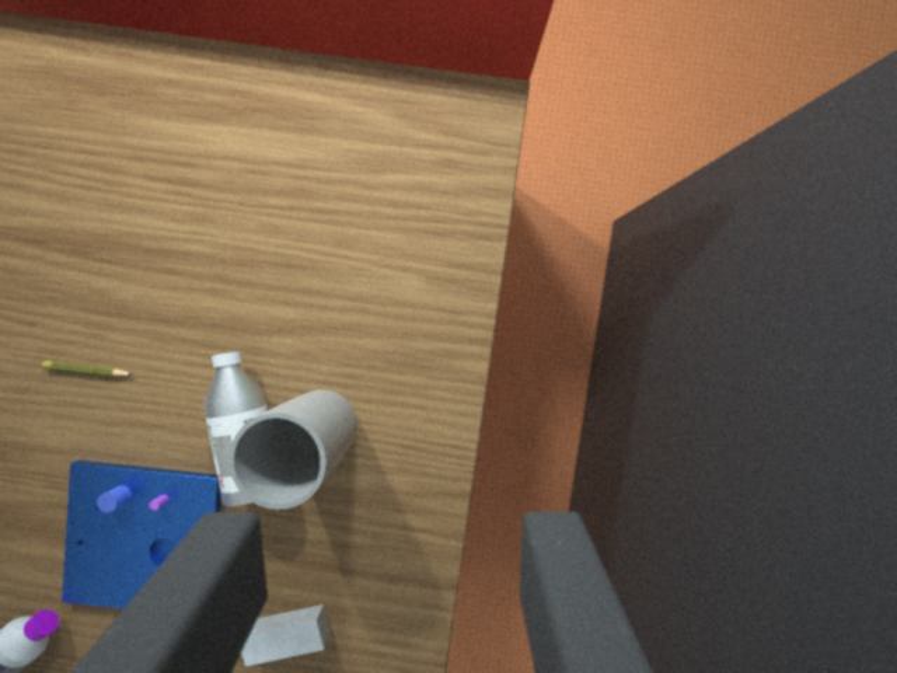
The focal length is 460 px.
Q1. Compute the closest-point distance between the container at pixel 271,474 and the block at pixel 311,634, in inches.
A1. 7 in

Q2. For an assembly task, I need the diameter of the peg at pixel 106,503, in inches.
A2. 1 in

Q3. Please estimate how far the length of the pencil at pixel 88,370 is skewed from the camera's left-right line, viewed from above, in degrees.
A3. 6 deg

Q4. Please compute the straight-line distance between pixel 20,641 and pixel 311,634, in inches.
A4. 13 in

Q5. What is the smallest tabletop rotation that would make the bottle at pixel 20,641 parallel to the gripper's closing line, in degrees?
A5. 39 deg

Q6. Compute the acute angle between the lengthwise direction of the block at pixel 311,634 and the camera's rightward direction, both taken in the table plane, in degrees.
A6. 13 deg

